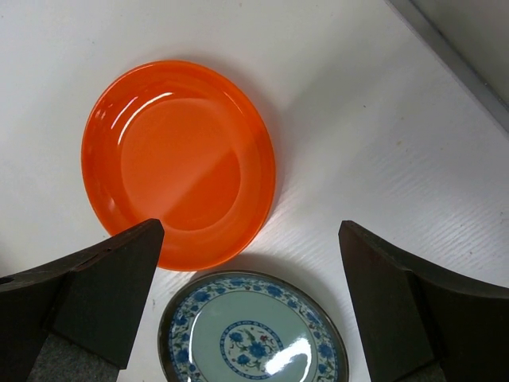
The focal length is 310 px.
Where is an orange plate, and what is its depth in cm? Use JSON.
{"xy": [179, 163], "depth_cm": 23.1}
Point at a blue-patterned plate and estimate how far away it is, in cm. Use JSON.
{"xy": [254, 335], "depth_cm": 24.6}
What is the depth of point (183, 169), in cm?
23.2
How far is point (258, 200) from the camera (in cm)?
21.8
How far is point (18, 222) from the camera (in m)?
0.282
